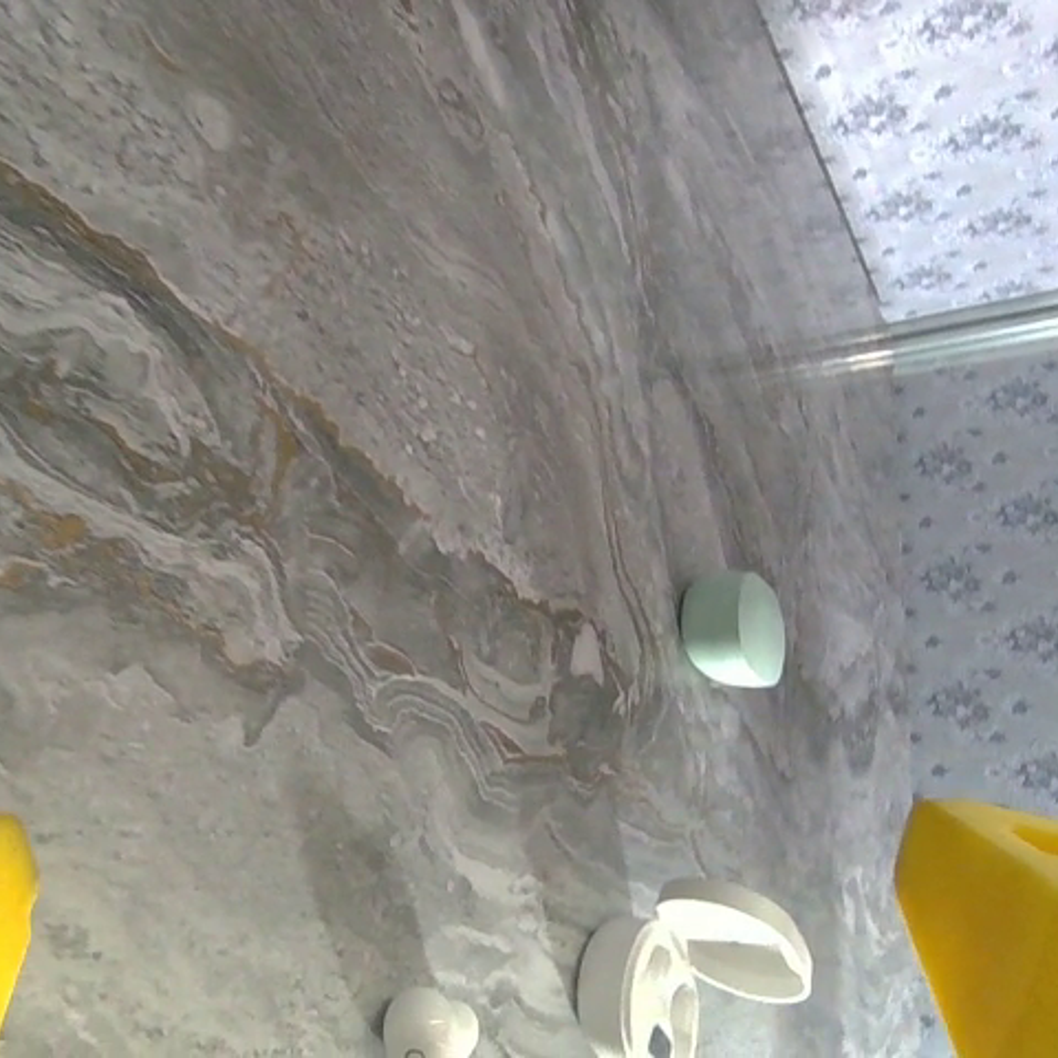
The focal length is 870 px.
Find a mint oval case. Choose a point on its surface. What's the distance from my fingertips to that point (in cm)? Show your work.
Where the fingertips would meet: at (459, 855), depth ≈ 9.3 cm
Mint oval case: at (735, 629), depth ≈ 31.5 cm
Ahead = object depth - fingertip depth = 31.5 - 9.3 = 22.2 cm
Right of the fingertips ≈ 10.4 cm
Down from the fingertips ≈ 0.1 cm
Distance = √(ahead² + right² + down²) = √(22.2² + 10.4² + 0.1²) = 24.5 cm
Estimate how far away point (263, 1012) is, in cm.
15.6
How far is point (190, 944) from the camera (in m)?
0.145
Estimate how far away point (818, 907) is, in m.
0.459
